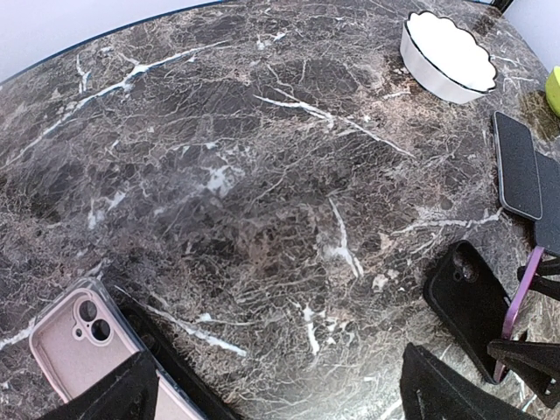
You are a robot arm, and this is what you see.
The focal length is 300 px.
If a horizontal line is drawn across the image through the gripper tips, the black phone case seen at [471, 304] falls above it.
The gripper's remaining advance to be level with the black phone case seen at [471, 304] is 12 centimeters.
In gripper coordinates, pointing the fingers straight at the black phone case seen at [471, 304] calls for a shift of 19 centimeters right and 9 centimeters down.
